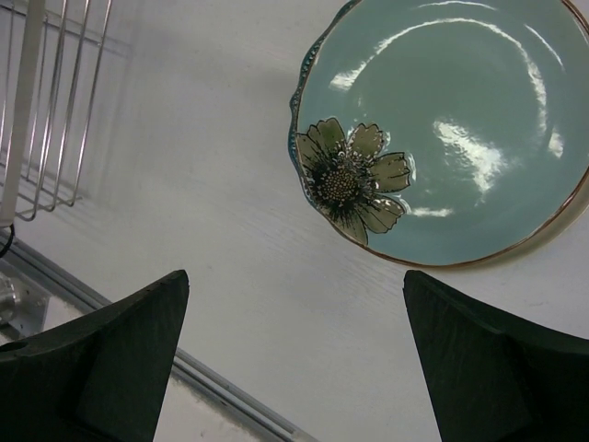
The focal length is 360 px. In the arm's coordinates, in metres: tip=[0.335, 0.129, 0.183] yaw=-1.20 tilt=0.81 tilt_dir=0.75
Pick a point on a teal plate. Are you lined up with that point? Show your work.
Teal plate: pixel (451, 138)
Going straight down, the gripper lands at: (359, 237)
Error right in the image ~ 0.062 m
Error up in the image ~ 0.070 m
Image right, in the arm's axes = (cos(yaw), sin(yaw)) = (cos(-1.20), sin(-1.20)) = (0.362, -0.932)
Image up, in the arm's axes = (-sin(yaw), cos(yaw)) = (0.932, 0.362)
Move = error right * image right + error up * image up = 0.062 * (0.362, -0.932) + 0.070 * (0.932, 0.362) = (0.088, -0.032) m
New position = tip + move = (0.335, 0.129) + (0.088, -0.032) = (0.423, 0.097) m
Length of the move = sqrt(0.088**2 + (-0.032)**2) = 0.094 m
Lined up (within 0.02 m)? 0.094 >= 0.02, so no
